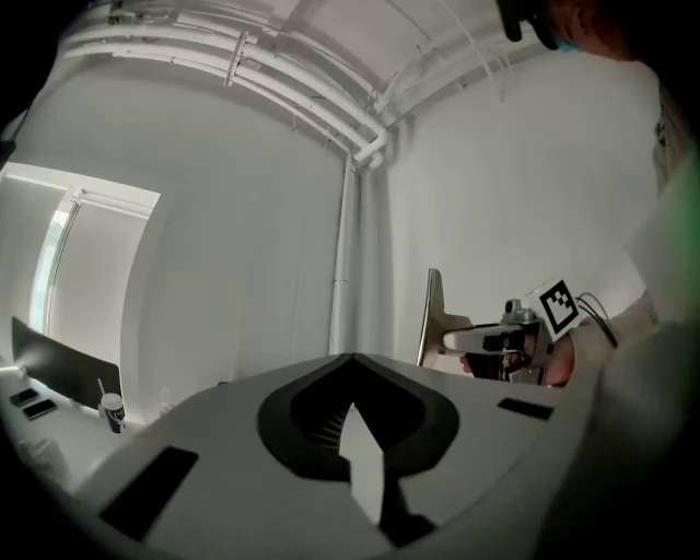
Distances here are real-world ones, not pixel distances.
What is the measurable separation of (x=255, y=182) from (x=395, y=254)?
86.2cm

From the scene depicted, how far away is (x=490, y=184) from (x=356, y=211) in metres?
0.81

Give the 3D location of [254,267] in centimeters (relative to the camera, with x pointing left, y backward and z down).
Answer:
(40.6, -63.8, -4.6)

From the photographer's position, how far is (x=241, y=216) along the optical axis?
0.60 m

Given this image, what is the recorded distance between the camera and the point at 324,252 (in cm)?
86.6

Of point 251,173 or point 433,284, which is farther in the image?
point 251,173

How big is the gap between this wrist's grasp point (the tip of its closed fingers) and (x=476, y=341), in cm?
15.7

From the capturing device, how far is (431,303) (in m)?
0.20

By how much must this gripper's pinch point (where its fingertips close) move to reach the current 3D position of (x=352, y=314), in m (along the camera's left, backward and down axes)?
(-0.005, -0.829, 0.156)

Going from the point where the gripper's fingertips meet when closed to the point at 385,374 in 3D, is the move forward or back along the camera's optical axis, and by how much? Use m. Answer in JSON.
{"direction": "back", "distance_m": 0.034}

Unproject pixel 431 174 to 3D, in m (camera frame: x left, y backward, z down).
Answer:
(-0.523, -0.901, -0.673)

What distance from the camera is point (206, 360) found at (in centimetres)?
47.8

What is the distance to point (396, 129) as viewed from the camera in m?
1.13

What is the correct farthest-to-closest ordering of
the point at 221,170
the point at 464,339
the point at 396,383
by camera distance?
the point at 221,170, the point at 464,339, the point at 396,383

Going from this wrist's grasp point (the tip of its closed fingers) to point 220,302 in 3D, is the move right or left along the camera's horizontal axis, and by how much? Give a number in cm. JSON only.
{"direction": "left", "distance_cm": 51.5}

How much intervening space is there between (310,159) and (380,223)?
60.0 centimetres

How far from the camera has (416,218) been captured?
944mm

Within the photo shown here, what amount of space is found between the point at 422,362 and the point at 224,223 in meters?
0.79

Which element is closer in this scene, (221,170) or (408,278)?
(221,170)

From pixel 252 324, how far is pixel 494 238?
1.17 metres

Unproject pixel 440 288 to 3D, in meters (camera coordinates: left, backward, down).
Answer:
(-0.124, -0.211, 0.014)

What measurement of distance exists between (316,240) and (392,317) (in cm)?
60.4

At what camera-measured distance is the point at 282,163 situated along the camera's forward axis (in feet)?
2.38

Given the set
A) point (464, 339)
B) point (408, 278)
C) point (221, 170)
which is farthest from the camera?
point (408, 278)

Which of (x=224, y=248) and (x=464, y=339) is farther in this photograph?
(x=224, y=248)

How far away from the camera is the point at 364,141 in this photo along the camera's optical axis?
3.238 feet

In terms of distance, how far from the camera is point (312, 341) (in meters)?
0.78
